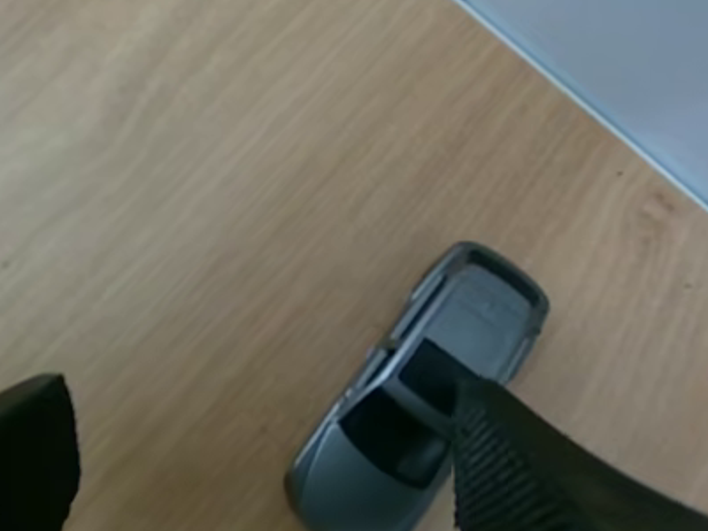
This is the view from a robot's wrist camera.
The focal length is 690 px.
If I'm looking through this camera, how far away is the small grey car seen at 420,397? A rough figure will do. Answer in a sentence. The depth is 13 cm.
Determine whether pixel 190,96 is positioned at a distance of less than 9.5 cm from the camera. Nope
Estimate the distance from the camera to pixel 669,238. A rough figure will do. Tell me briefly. 17 cm, roughly.
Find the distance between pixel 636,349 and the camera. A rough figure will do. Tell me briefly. Close to 16 cm.
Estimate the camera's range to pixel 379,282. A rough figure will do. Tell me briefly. 16 cm or so.
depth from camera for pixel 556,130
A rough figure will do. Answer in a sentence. It's roughly 17 cm from the lens.
